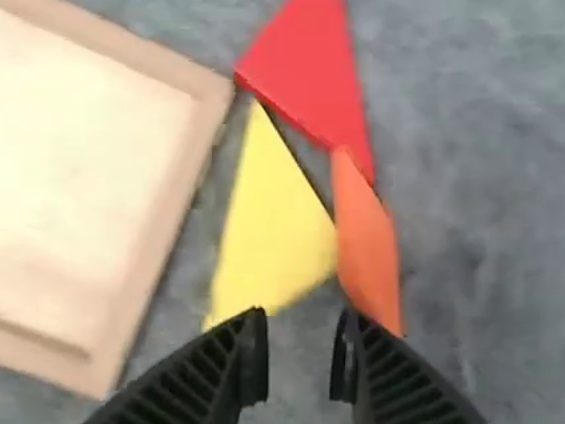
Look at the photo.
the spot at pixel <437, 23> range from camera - 26.2cm
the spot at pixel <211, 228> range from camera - 22.5cm
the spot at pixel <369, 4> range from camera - 25.8cm
